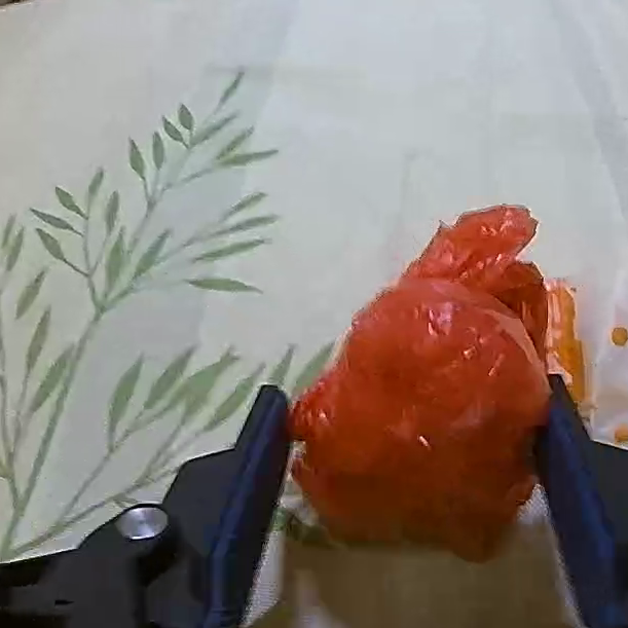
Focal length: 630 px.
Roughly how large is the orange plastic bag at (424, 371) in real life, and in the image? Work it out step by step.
True size ≈ 6.7 cm
Edge pixels: (399, 541), (447, 227)
Apparent size = √((447 − 399)² + (541 − 227)²) = 318 px
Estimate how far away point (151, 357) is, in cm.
15.1
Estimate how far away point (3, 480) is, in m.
0.12
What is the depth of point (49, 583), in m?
0.06
